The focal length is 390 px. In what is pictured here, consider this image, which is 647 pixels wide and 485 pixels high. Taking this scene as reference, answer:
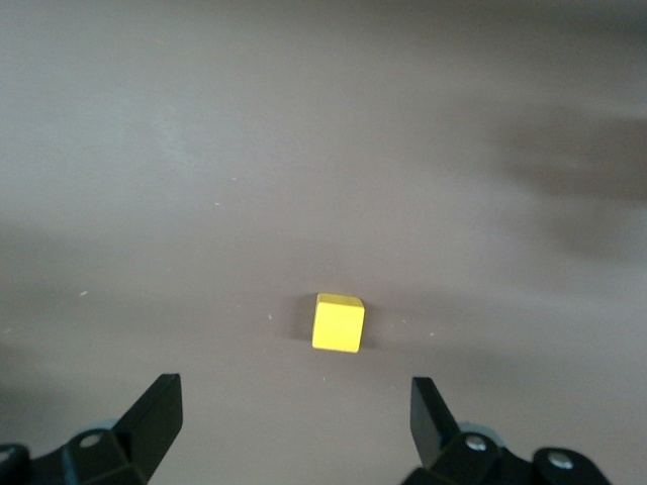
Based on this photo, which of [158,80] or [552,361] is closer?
[158,80]

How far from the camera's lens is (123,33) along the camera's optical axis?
1.403 ft

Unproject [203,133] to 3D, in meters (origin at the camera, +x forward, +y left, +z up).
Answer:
(0.438, 0.137, 0.124)

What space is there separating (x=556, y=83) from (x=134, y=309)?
0.547 m

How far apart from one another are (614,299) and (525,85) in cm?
27.1

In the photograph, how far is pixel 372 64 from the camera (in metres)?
0.431

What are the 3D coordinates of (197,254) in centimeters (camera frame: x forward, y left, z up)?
(45.1, 14.8, -1.2)

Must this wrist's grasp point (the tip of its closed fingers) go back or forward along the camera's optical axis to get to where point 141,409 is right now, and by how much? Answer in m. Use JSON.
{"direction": "back", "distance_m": 0.042}

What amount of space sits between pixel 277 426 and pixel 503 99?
0.464 meters

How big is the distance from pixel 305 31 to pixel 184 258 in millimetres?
288

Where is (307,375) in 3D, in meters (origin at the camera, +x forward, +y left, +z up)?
(0.466, 0.022, -0.157)

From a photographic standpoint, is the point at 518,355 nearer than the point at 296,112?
No

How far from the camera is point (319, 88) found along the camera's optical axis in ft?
1.422

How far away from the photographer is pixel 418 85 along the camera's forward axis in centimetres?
43.3

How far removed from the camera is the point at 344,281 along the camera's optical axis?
17.92 inches

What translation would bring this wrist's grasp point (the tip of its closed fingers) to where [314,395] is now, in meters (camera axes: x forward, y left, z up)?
(0.305, 0.003, -0.122)

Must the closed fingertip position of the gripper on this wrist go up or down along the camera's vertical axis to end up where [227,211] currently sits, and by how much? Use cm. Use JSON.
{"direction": "up", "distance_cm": 9.7}

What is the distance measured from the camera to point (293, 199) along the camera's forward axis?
0.445m

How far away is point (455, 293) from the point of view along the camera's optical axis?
456mm

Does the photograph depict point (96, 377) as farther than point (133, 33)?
Yes

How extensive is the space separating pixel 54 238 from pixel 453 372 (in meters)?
0.494

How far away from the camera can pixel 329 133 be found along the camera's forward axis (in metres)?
0.438

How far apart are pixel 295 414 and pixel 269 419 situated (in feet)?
0.107

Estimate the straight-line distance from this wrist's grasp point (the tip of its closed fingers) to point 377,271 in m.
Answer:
0.300

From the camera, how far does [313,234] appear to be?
1.474 feet
